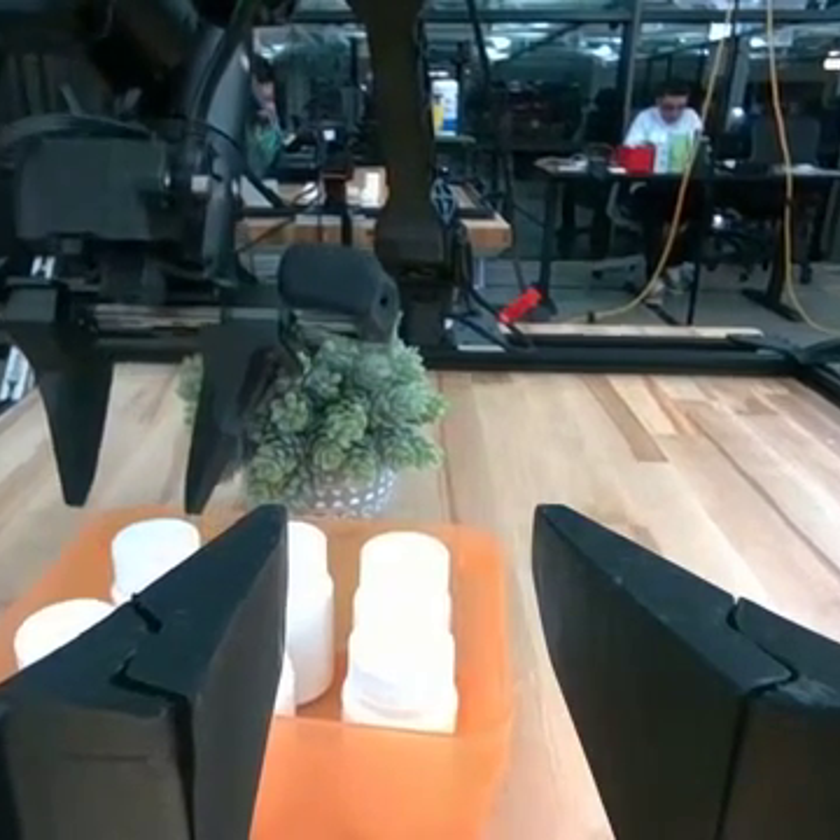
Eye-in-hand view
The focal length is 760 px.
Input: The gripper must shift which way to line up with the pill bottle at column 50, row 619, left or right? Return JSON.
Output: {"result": "left"}
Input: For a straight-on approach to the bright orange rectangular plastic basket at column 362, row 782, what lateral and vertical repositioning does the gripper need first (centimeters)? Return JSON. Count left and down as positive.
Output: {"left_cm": 0.8, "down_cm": 13.1}
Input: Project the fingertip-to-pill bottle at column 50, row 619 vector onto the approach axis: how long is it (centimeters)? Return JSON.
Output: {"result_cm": 12.3}
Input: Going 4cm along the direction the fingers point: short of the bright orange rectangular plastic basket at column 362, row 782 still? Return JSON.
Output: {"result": true}
